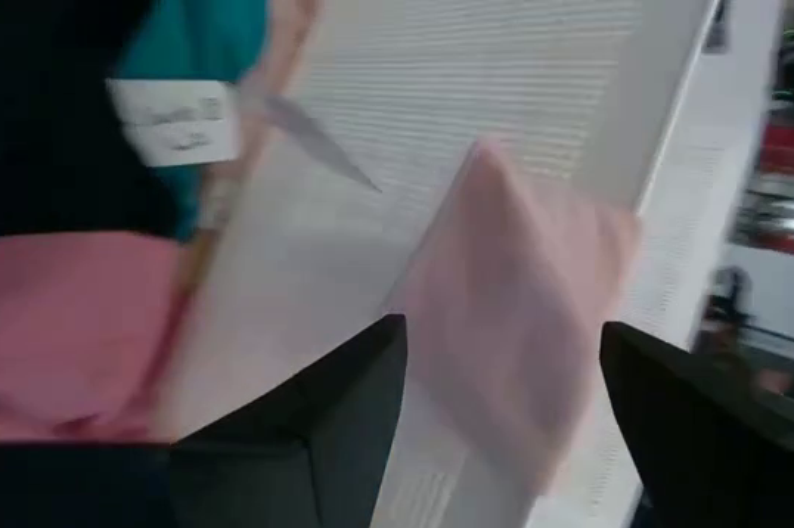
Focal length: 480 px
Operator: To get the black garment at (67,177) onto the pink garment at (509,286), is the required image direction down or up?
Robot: down
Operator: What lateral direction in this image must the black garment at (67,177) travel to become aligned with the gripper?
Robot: right
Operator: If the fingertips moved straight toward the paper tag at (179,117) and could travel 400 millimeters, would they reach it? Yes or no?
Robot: yes
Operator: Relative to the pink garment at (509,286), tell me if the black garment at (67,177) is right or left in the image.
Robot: left
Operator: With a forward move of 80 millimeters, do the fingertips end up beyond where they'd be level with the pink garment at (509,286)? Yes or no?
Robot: yes
